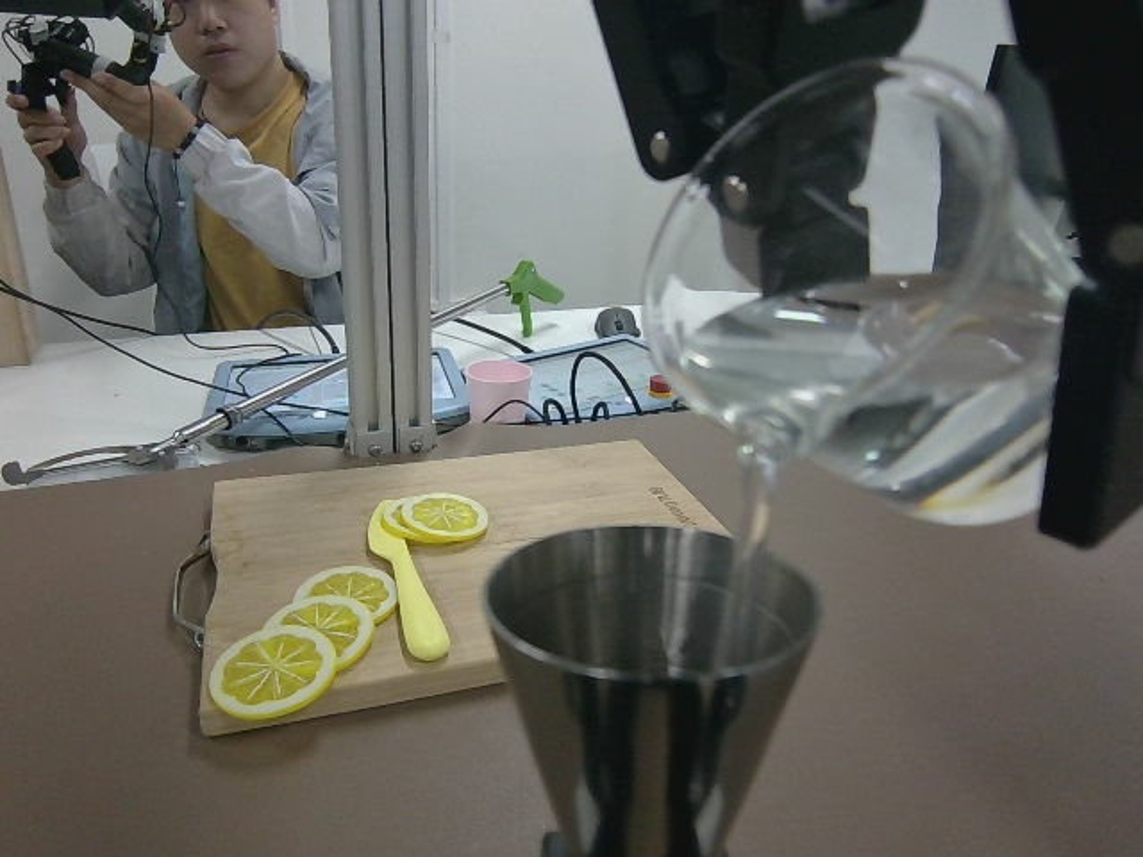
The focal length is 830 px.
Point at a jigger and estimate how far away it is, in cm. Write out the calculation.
Location: (649, 718)
Edge pixels: (511, 691), (788, 691)
Apparent span = 788 - 511 = 277 px
Physical span: about 3.9 cm
Distance = focal length * physical span / apparent span = 830 * 3.9 / 277 = 11.7 cm
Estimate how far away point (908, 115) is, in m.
0.106
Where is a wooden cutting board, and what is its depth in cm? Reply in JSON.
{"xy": [279, 527], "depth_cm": 53.5}
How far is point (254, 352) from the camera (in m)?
1.195
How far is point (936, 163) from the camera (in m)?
0.106
